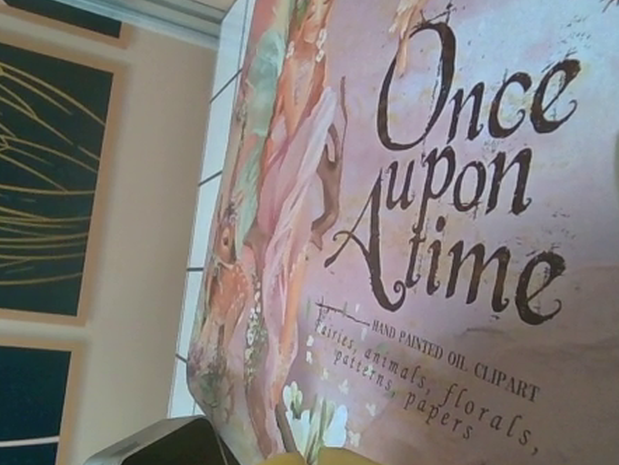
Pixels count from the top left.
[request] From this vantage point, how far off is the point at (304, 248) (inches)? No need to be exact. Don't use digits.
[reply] six inches
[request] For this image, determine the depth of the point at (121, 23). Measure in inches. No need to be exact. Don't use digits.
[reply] twenty-eight inches
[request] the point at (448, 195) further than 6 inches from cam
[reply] no
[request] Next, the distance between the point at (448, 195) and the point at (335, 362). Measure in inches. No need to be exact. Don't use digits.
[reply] two inches
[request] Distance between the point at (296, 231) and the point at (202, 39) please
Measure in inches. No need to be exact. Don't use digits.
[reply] twenty-six inches
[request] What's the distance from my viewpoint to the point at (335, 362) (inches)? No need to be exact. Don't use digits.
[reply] five inches
